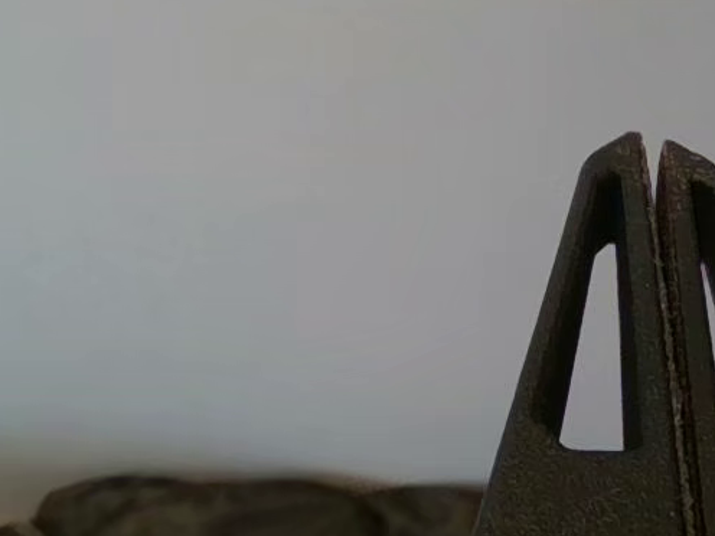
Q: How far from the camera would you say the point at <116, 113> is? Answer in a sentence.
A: In this image, the depth of the point at <116, 113> is roughly 47.7 cm.
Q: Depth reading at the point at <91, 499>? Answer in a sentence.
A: In this image, the depth of the point at <91, 499> is roughly 70.3 cm.
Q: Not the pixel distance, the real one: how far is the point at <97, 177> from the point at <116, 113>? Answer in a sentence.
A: The estimated distance from the point at <116, 113> to the point at <97, 177> is 4.8 cm.
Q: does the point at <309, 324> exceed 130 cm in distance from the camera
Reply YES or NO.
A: NO
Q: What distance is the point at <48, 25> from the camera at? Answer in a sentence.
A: The photo places the point at <48, 25> at a depth of 44.4 cm.
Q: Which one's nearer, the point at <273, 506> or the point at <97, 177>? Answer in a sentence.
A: In the depth comparison of the point at <273, 506> and the point at <97, 177>, the closer one is the point at <97, 177>.
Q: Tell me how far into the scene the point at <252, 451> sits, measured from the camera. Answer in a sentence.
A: The range from the camera to the point at <252, 451> is 69.5 cm.
